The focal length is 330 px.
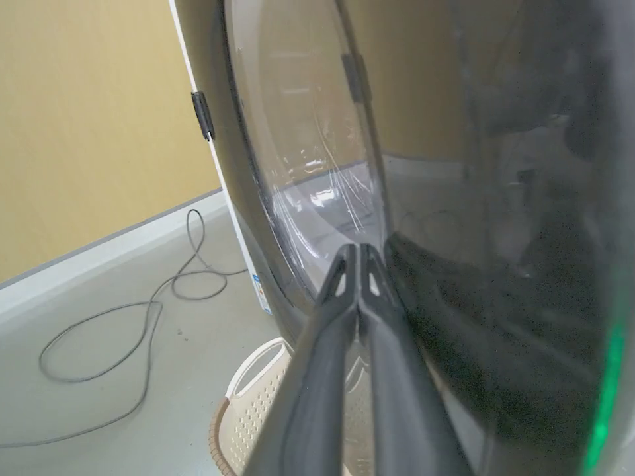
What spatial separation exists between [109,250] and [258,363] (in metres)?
0.756

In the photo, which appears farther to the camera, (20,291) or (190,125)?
(190,125)

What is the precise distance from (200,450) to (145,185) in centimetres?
78.9

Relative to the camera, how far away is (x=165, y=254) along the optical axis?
1012mm

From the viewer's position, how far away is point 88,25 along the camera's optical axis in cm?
80.5

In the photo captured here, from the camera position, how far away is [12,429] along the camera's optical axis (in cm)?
60.9

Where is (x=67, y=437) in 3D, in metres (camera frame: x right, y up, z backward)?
(-0.434, -0.346, -0.586)

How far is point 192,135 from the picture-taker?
3.604ft

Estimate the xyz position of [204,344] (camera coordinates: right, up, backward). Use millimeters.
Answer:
(-238, -227, -714)

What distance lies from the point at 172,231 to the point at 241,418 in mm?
786

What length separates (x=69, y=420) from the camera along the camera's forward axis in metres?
0.611

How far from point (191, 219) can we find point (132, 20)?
58.7cm

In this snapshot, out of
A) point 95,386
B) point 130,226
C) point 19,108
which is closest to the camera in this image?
point 95,386

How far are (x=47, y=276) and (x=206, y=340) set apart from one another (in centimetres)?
53.6

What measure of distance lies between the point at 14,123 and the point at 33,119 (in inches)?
1.52

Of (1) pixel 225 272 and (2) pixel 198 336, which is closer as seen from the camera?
(2) pixel 198 336

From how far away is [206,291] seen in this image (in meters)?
0.851

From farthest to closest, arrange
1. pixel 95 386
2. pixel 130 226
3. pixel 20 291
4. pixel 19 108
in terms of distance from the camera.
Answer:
pixel 130 226 → pixel 20 291 → pixel 19 108 → pixel 95 386

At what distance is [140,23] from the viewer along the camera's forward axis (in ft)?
2.885

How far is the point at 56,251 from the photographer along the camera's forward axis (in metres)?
0.930

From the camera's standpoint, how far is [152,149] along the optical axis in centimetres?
102.1

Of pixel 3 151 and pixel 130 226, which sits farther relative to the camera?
pixel 130 226

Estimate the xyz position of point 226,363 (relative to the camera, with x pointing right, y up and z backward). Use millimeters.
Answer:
(-179, -252, -667)
